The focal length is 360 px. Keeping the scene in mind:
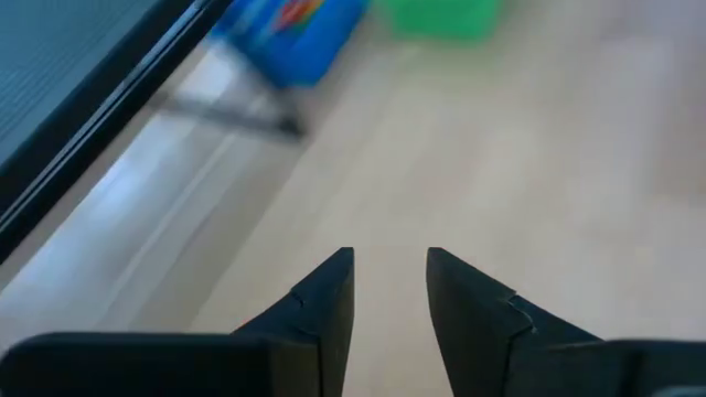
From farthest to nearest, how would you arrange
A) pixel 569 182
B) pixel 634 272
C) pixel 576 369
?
pixel 569 182 → pixel 634 272 → pixel 576 369

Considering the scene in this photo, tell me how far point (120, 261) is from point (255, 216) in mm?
130

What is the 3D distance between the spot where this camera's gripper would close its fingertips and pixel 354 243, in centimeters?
14.8

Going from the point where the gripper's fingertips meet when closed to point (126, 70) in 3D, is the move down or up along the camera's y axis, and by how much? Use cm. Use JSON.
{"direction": "up", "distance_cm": 8.4}

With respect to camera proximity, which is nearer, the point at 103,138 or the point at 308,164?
the point at 308,164

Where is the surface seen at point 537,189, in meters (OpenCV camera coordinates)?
(0.122, -0.009, 0.238)

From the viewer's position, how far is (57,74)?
169 millimetres

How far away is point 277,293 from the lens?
0.834ft

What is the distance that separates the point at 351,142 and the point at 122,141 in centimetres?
26.9

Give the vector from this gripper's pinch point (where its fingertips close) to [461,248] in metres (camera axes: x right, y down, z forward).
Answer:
(0.059, 0.011, 0.124)

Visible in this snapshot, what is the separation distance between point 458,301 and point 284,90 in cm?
32.2

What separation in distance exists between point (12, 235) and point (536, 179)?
485mm

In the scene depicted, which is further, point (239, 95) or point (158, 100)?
point (158, 100)

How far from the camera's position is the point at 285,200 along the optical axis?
0.958ft

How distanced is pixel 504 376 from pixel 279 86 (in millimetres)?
350

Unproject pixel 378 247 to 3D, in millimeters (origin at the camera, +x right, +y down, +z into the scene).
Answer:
(16, 32, 250)

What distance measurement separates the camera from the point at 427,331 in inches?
8.47

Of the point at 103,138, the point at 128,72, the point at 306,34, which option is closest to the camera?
the point at 128,72

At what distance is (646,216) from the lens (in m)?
0.21

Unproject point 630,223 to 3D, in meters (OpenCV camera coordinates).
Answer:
(0.165, 0.013, 0.212)

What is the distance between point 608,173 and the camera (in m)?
0.23

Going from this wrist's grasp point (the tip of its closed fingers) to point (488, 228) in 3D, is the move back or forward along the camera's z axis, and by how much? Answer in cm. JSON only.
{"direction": "forward", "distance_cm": 12.5}

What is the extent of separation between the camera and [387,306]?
22.9 cm

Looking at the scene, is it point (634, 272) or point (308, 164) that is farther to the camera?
point (308, 164)

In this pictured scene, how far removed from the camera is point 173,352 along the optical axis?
1.38 inches

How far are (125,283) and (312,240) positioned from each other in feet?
0.55

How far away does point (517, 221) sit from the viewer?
232 mm
